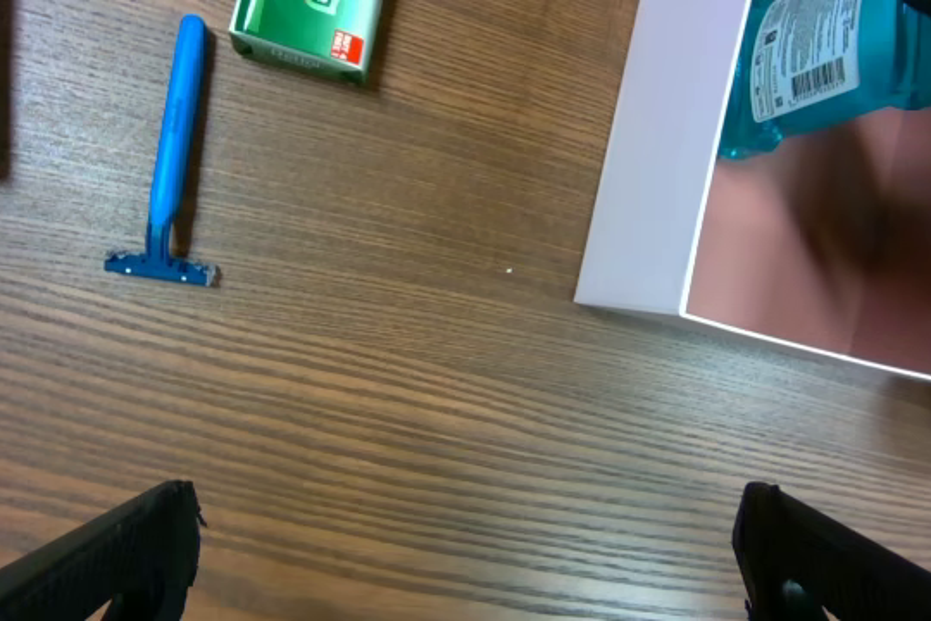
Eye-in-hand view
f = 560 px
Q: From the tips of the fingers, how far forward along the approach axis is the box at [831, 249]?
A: 246 mm.
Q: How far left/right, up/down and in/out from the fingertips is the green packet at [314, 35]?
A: Left by 64 mm / up by 73 mm / forward by 188 mm.
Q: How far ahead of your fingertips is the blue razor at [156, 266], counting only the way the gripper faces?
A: 152 mm.
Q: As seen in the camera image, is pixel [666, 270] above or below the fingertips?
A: Above.
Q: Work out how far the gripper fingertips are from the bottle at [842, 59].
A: 238 mm.
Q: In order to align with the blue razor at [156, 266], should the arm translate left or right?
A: Left.
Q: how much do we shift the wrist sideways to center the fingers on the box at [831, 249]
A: Right by 218 mm.
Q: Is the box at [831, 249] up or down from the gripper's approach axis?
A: Down.
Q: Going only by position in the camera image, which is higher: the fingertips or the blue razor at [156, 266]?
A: The blue razor at [156, 266].
